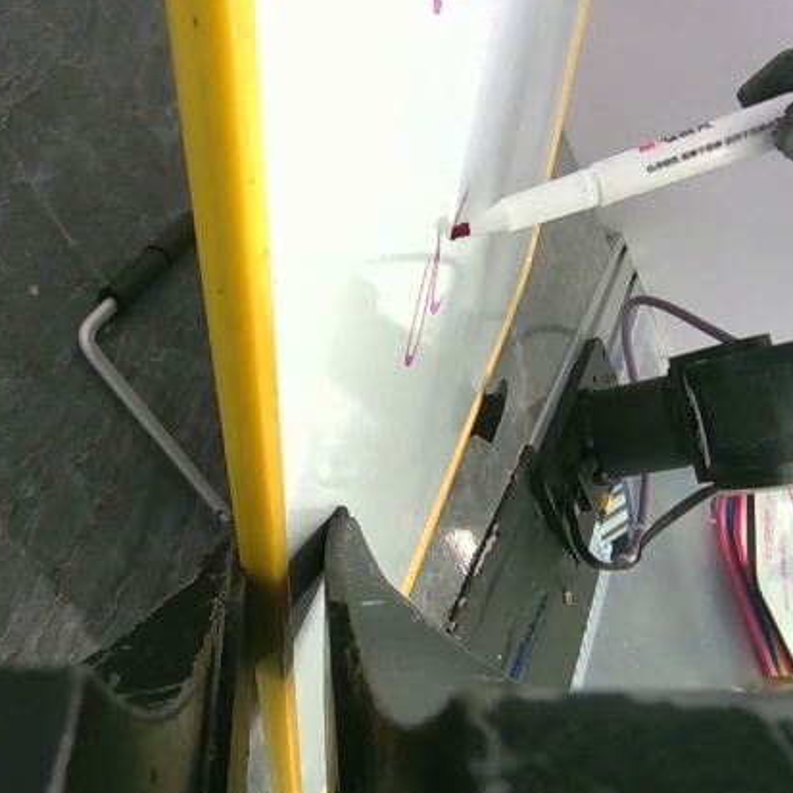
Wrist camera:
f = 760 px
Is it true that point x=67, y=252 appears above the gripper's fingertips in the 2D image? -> Yes.
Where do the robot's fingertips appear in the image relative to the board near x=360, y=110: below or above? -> Below.
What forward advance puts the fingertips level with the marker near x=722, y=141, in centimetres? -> 7 centimetres.
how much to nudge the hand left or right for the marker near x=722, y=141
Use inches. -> Right by 4 inches.
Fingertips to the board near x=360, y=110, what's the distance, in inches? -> 3 inches.
